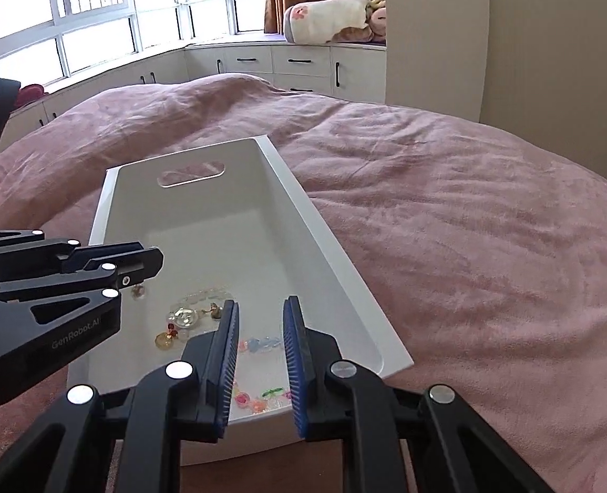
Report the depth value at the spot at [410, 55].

About 993 mm.

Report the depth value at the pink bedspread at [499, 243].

About 333 mm.

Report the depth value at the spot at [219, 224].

About 387 mm.

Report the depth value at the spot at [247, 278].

About 326 mm.

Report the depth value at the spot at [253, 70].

About 1694 mm.

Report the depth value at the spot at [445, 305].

About 277 mm.

